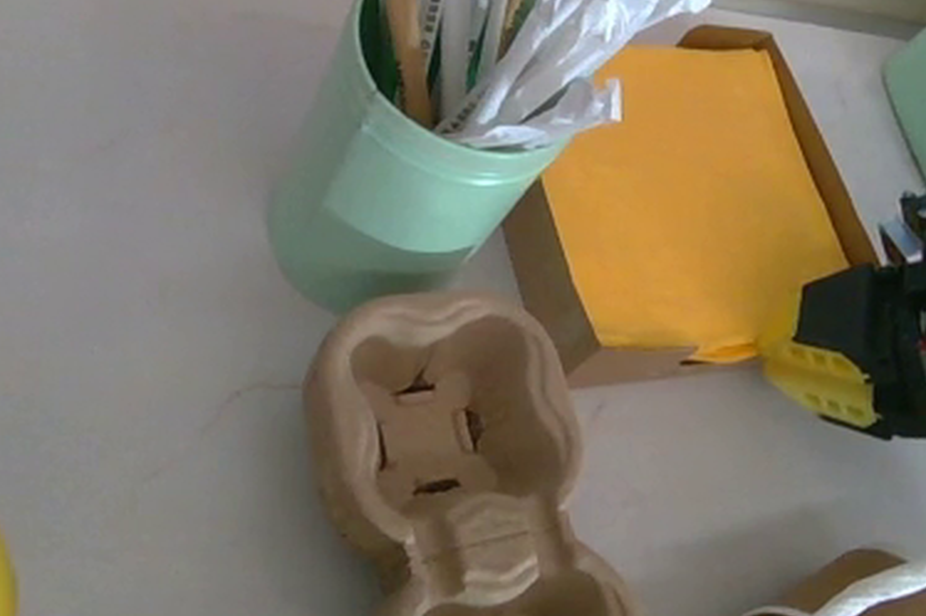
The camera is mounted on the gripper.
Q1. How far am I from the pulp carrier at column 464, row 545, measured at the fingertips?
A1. 0.288 m from the fingertips.

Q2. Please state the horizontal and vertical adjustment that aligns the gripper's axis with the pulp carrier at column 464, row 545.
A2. Move 0.008 m to the left and 0.204 m down.

